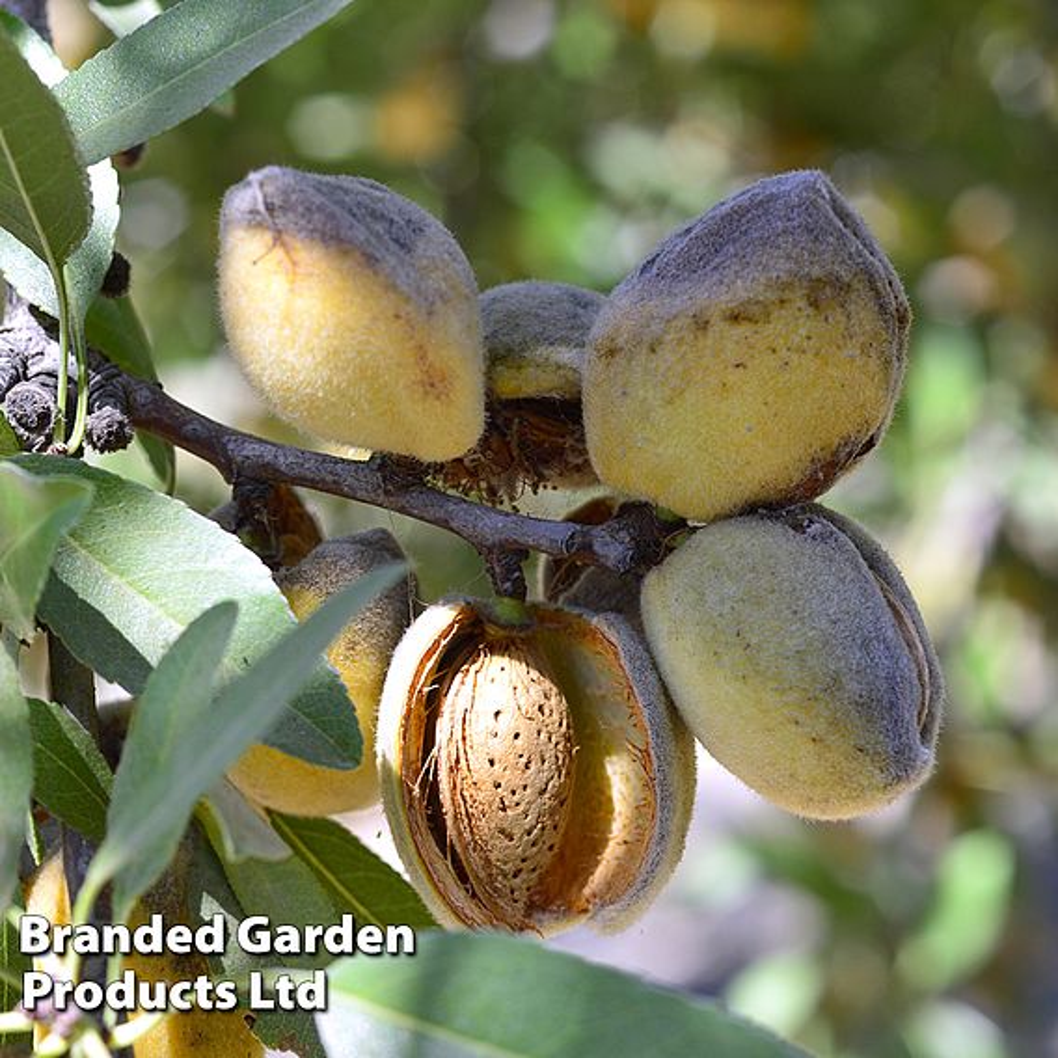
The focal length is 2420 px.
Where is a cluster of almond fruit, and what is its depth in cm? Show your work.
Location: (595, 654)
Edge pixels: (366, 179), (678, 855)
Apparent size = √((678 − 366)² + (855 − 179)²) = 745 px
Physical size ≈ 8.8 cm
Depth = focal length × physical size ÷ apparent size = 2420 × 8.8 ÷ 745 = 28.6 cm
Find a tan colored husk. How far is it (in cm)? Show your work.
Location: (561, 807)
Edge pixels: (442, 602), (617, 926)
Apparent size = √((617 − 442)² + (926 − 602)²) = 368 px
Physical size ≈ 4.5 cm
Depth = focal length × physical size ÷ apparent size = 2420 × 4.5 ÷ 368 = 29.6 cm
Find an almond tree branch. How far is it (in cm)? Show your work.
Location: (401, 490)
Edge pixels: (129, 412), (654, 561)
Apparent size = √((654 − 129)² + (561 − 412)²) = 546 px
Physical size ≈ 6.7 cm
Depth = focal length × physical size ÷ apparent size = 2420 × 6.7 ÷ 546 = 29.7 cm
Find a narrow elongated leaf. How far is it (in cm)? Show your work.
Location: (202, 734)
Edge pixels: (86, 883), (395, 567)
Apparent size = √((395 − 86)² + (883 − 567)²) = 442 px
Physical size ≈ 4.4 cm
Depth = focal length × physical size ÷ apparent size = 2420 × 4.4 ÷ 442 = 24.1 cm
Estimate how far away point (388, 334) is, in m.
0.28
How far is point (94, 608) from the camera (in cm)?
27.7
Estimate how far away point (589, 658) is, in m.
0.30
